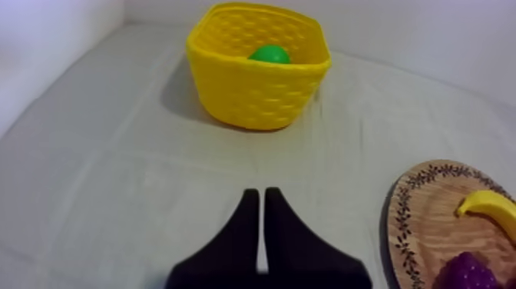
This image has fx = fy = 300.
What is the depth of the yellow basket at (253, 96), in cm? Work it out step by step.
Real span ≈ 17.9 cm
Edges: (186, 53), (322, 80)
Apparent span = √((322 − 186)² + (80 − 53)²) = 139 px
Depth = focal length × real span ÷ apparent span = 300 × 17.9 ÷ 139 = 38.6 cm
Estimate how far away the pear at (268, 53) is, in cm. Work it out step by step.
Real span ≈ 5.8 cm
Edges: (254, 52), (288, 55)
Apparent span = √((288 − 254)² + (55 − 52)²) = 34 px
Depth = focal length × real span ÷ apparent span = 300 × 5.8 ÷ 34 = 51.2 cm
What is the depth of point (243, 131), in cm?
43.7
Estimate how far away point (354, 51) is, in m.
0.658
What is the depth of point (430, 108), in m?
0.550
